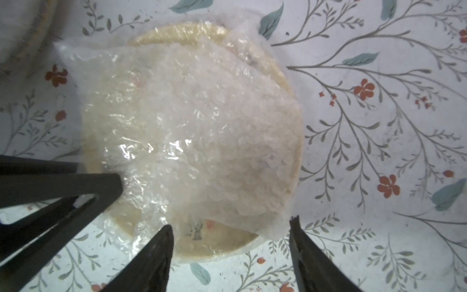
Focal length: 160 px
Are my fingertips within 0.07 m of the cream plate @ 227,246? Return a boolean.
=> True
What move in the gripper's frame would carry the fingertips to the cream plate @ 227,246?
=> 0.004 m left / 0.031 m down / 0.015 m forward
